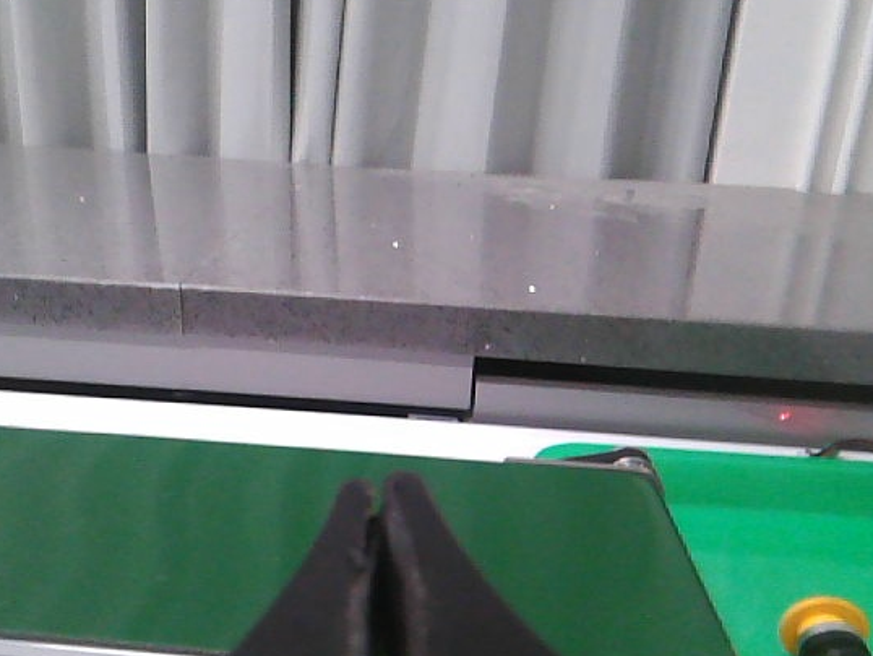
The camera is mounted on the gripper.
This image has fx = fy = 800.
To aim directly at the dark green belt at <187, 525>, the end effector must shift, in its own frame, down.
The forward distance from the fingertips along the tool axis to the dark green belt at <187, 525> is 19.9 centimeters.
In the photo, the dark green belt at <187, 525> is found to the left of the gripper.
